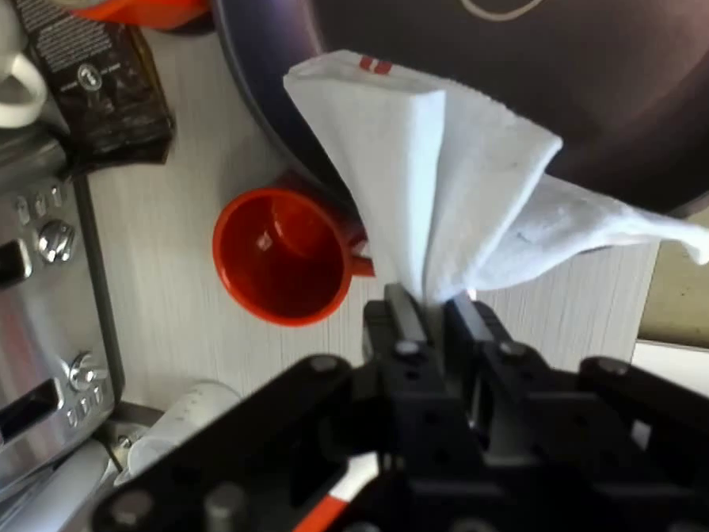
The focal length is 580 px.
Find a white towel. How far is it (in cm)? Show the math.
Position in the image: (474, 220)
Endpoints: (424, 302), (526, 120)
Size in pixels = √((526 − 424)² + (302 − 120)²) = 209 px
Real size ≈ 5.5 cm
Depth = focal length × real size / size in pixels = 580 × 5.5 / 209 = 15.3 cm
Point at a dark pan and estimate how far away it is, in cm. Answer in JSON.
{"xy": [657, 62], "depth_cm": 31.0}
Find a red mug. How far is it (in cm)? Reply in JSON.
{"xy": [287, 239], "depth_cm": 43.2}
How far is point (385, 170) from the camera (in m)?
0.156
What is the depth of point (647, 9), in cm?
30.3
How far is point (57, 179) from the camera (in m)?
0.427
